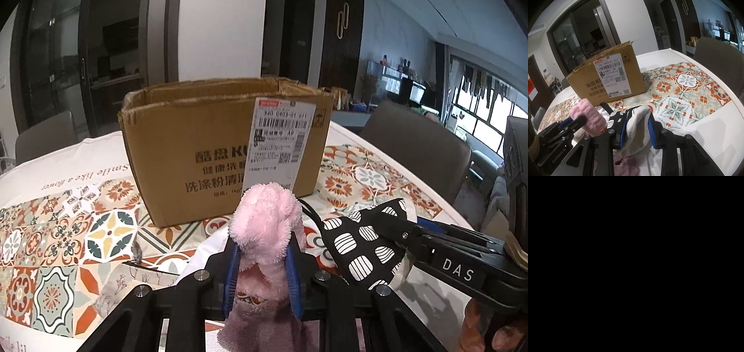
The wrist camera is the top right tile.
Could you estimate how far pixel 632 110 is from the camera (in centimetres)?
10.4

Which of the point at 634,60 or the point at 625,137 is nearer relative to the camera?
the point at 625,137

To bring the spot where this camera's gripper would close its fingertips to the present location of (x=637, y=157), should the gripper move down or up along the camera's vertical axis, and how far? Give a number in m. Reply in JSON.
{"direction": "down", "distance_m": 0.086}

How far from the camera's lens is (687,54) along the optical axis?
1926 millimetres

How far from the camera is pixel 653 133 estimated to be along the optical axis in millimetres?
74

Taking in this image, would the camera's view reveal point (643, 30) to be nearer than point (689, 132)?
No

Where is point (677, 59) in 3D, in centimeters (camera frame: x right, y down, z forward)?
(21.4, -18.0, 38.1)

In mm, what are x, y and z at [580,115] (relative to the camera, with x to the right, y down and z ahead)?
(-104, 41, 121)

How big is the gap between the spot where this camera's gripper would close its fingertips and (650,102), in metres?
0.103

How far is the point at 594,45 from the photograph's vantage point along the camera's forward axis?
112.22 inches

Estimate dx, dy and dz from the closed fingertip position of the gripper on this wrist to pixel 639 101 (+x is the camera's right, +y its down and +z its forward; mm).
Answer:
(5, -12, 110)

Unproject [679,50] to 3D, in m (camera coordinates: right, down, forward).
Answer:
(1.482, -1.529, 2.403)

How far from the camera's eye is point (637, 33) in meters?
1.078

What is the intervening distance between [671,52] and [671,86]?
14.30 inches

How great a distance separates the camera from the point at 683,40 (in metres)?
1.820

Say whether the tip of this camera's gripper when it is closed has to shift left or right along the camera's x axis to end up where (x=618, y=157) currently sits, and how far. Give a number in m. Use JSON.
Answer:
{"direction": "left", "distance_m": 0.034}

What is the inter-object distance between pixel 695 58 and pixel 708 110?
37.7 cm

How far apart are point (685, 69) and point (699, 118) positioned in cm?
22.0

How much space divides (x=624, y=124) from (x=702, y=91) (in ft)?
0.767

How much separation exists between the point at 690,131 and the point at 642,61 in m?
0.437

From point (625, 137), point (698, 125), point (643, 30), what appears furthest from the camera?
point (643, 30)

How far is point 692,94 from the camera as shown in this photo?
0.646ft

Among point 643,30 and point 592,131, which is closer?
point 592,131

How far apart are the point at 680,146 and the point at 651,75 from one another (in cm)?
28.9

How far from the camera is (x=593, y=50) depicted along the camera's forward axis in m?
2.970

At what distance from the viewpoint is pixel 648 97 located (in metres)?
0.242

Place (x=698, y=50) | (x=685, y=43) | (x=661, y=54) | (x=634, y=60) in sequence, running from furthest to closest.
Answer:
(x=685, y=43)
(x=661, y=54)
(x=698, y=50)
(x=634, y=60)
